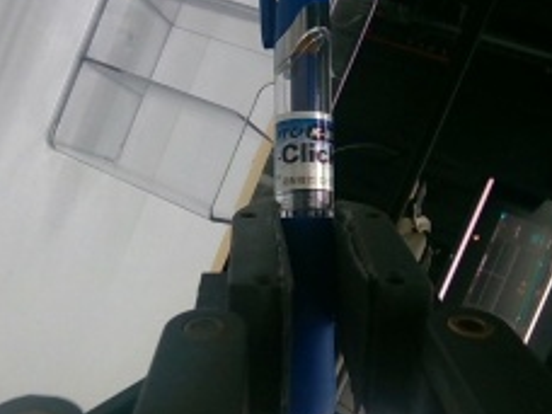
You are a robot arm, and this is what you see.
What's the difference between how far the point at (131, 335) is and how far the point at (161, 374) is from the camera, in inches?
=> approximately 12.7 inches
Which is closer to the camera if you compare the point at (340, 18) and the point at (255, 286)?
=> the point at (255, 286)
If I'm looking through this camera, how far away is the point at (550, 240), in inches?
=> approximately 86.1 inches
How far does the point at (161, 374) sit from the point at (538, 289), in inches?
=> approximately 95.9 inches
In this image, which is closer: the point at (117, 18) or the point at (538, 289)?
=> the point at (117, 18)
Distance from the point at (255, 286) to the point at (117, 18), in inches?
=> approximately 7.5 inches
